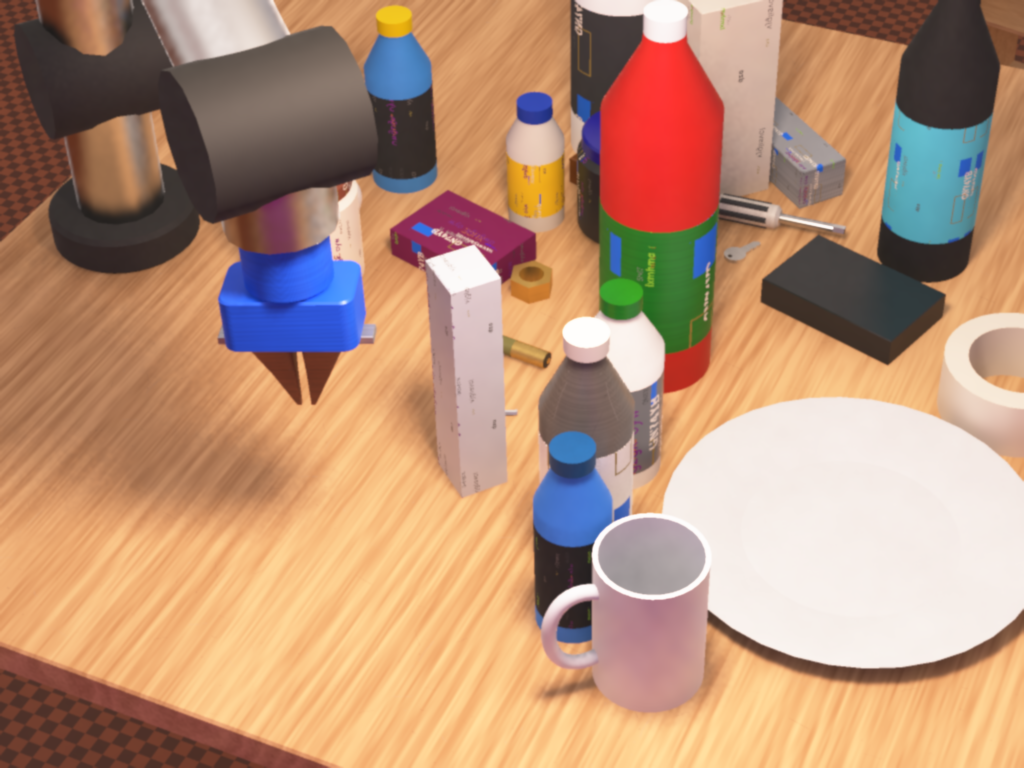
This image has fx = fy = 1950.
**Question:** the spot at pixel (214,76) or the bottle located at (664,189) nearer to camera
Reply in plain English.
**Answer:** The spot at pixel (214,76) is the nearer one.

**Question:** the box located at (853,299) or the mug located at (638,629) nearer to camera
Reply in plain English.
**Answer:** The mug is the nearer one.

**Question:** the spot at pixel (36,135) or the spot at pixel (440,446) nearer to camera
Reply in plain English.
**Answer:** The spot at pixel (440,446) is the nearer one.

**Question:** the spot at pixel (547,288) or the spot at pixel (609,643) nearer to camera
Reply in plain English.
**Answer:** The spot at pixel (609,643) is the nearer one.

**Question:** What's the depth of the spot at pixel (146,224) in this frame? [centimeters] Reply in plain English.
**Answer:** Roughly 163 centimeters from the viewpoint.

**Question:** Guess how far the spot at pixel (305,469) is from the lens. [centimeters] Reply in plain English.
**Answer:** The camera is 146 centimeters from the spot at pixel (305,469).

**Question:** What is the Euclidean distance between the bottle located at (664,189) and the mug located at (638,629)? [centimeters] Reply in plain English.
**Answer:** About 33 centimeters, straight-line.

